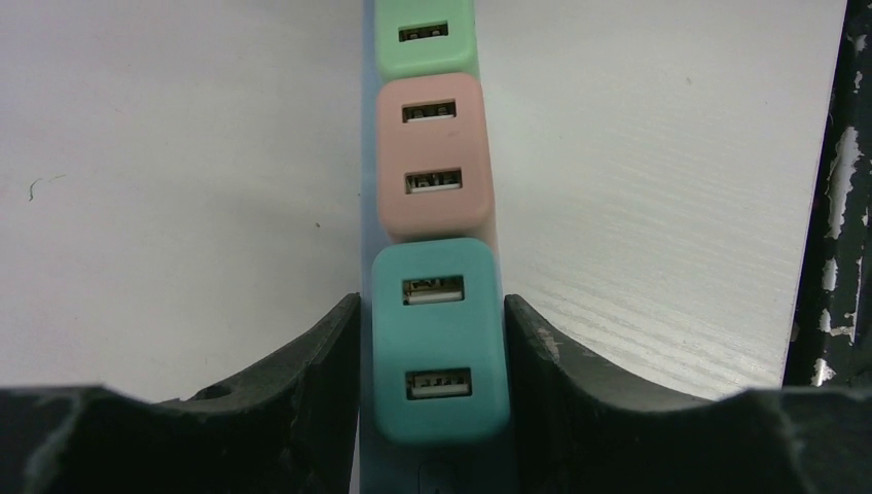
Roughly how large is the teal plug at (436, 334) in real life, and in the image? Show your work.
True size ≈ 4.1 cm
Edges: (429, 242), (445, 443)
Size in the image = √((445 - 429)² + (443 - 242)²) = 202 px
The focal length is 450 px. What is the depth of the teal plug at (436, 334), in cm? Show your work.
Distance from the camera = focal length · true size / size in the image = 450 · 4.1 / 202 = 9.1 cm
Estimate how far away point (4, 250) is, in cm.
18.8
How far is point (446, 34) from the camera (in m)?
0.113
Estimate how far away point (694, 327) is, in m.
0.150
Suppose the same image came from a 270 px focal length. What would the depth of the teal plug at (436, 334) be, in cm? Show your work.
Distance from the camera = focal length · true size / size in the image = 270 · 4.1 / 202 = 5.5 cm
